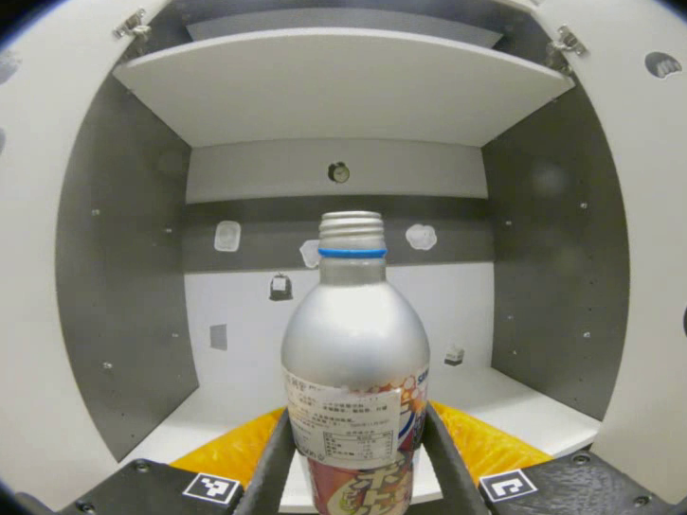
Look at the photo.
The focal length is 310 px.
In three-dimensional space, how far apart are point (213, 265) and the labelled silver bottle located at (354, 382) (cm)? Tell me briefly.
37.6 centimeters or so.
Depth of the labelled silver bottle located at (354, 382) from the viewer (cm)? Answer in a sentence.
It's 8.8 centimeters away.
Find the distance between point (297, 373) and the camera. I need it in cm. Tell me briefly.
Depth: 9.6 centimeters.
distance from camera to point (162, 395) (cm)? Tell me briefly.
Somewhere near 28.3 centimeters.
From this vantage point, how far off is point (417, 201) (cm)? Answer in a sentence.
I'd estimate 44.4 centimeters.
Depth comparison between point (370, 425) and point (213, 265): which is farther? Answer in a sentence.
I'd go with point (213, 265).
Depth comparison between point (566, 375) and point (157, 325): which is farther? Answer in a sentence.
Point (157, 325) is deeper.
